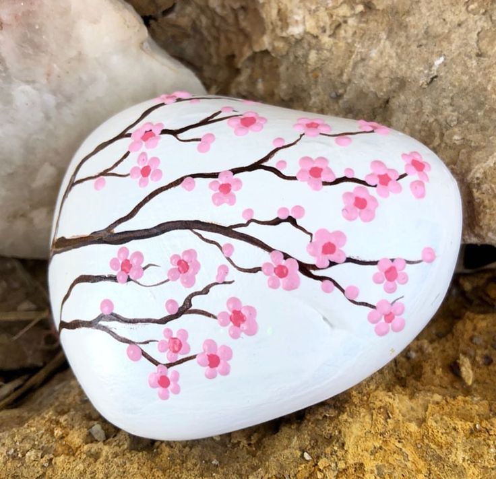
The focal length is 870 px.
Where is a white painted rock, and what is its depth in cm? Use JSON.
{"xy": [244, 261], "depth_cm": 19.5}
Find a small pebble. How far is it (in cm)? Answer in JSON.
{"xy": [466, 370], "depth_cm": 22.1}
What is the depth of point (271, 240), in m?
0.194
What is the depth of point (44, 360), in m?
0.263
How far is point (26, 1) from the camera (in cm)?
22.2
